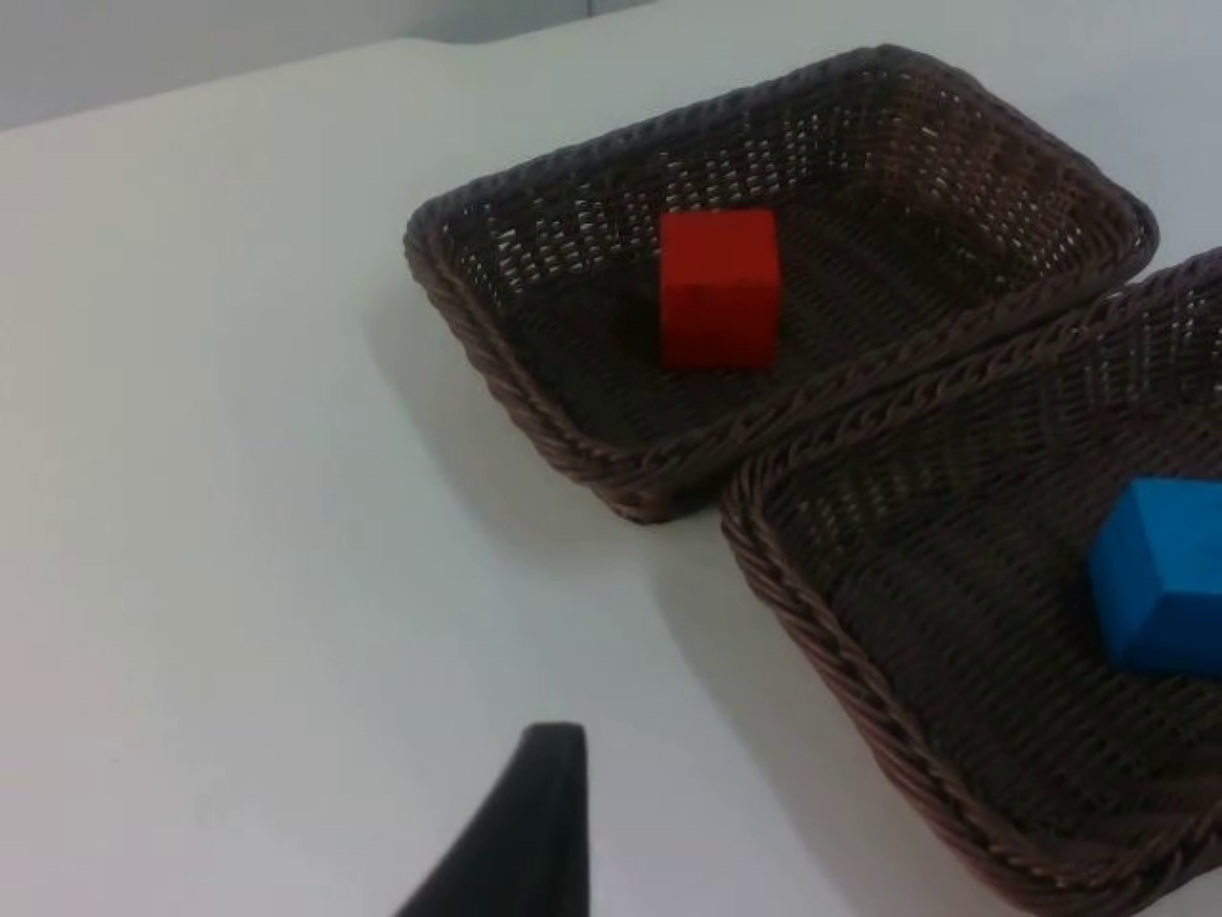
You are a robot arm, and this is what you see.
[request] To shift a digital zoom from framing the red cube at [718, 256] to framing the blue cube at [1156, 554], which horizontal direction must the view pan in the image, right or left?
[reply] Right.
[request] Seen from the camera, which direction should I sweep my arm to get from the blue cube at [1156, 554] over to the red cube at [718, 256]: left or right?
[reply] Left.
